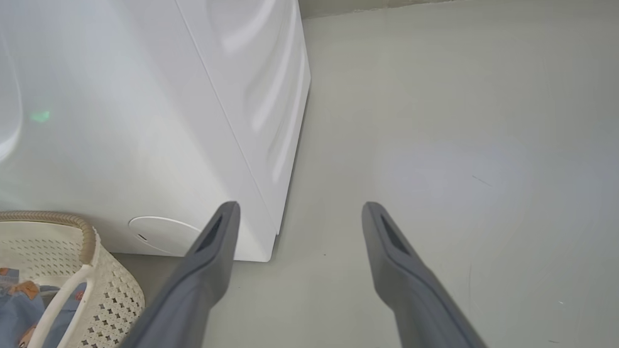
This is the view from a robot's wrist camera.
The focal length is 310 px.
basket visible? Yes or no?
Yes.
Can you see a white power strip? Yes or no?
No.
